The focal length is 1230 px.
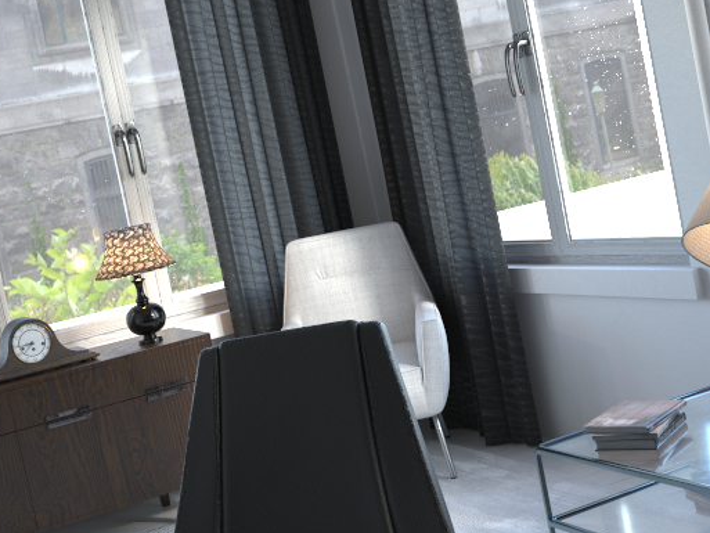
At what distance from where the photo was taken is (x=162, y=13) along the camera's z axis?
14.9 ft

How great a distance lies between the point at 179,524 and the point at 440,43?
2.31 m

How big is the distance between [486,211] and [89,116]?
1.48 metres

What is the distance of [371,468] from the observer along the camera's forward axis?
2.24 m

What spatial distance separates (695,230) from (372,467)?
829 millimetres

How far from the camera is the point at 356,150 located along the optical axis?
4.89 metres

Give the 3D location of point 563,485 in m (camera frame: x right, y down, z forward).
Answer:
(0.62, 0.66, 3.77)

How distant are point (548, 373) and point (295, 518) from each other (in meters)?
2.11

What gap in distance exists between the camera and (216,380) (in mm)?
2368

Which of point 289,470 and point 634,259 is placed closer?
point 289,470

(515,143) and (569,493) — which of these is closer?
(569,493)

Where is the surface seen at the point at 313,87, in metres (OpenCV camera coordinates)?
(-0.16, -0.69, 4.71)

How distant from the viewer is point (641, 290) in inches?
145

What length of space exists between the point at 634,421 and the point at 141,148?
93.0 inches

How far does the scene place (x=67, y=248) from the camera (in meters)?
4.37

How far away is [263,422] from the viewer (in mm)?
2319

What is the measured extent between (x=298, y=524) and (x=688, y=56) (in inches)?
70.3

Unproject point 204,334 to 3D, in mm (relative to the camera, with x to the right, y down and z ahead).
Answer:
(-505, 227, 4076)

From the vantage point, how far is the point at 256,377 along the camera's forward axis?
2.35 m

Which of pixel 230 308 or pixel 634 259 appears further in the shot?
pixel 230 308

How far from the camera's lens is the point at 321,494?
7.43 feet

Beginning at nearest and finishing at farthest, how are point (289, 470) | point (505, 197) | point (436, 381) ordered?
point (289, 470) → point (436, 381) → point (505, 197)

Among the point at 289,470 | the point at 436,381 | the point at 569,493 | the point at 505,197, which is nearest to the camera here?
the point at 289,470
